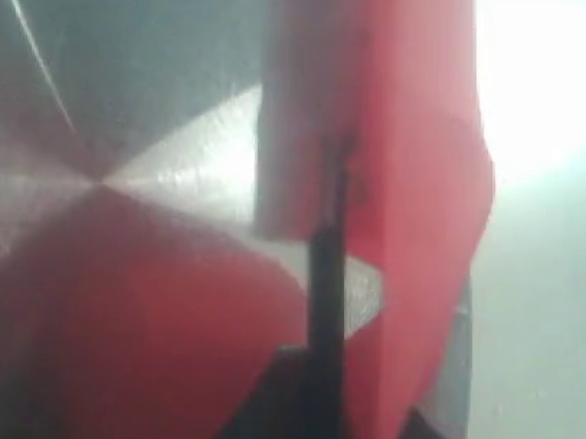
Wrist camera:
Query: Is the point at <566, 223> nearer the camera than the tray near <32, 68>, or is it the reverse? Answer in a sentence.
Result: Measured from the camera, the closer of the point at <566, 223> and the tray near <32, 68> is the tray near <32, 68>.
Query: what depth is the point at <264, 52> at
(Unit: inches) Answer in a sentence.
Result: Relative to the camera, the point at <264, 52> sits at a depth of 7.6 inches.
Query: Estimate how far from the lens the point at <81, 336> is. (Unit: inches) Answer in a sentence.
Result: Relative to the camera, the point at <81, 336> sits at a depth of 5.6 inches.
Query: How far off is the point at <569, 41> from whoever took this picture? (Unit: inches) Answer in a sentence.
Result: Relative to the camera, the point at <569, 41> sits at a depth of 17.9 inches.
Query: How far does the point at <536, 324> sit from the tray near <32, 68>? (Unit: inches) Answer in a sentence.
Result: The estimated distance from the point at <536, 324> to the tray near <32, 68> is 10.0 inches.
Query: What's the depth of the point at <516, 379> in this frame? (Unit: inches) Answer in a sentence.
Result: Judging by eye, the point at <516, 379> is 11.7 inches from the camera.
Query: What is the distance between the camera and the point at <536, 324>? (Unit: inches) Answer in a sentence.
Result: The point at <536, 324> sits 12.8 inches from the camera.
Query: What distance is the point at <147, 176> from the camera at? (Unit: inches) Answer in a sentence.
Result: The point at <147, 176> lies at roughly 6.3 inches from the camera.
